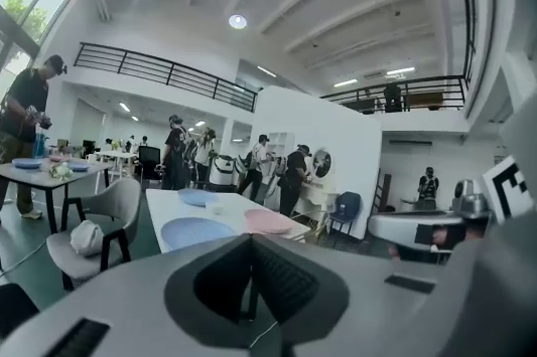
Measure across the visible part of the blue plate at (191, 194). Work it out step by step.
Physical size ≈ 22.5 cm
Opposite edges: (180, 195), (217, 200)
Apparent size = √((217 - 180)² + (200 - 195)²) = 37 px
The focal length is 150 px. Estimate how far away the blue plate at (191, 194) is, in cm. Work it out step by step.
Depth = focal length × physical size / apparent size = 150 × 22.5 / 37 = 91.2 cm
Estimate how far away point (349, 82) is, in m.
5.752
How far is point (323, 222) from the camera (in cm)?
221.1
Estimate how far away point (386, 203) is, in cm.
270.7
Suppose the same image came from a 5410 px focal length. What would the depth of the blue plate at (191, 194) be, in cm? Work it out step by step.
Depth = focal length × physical size / apparent size = 5410 × 22.5 / 37 = 3289.9 cm
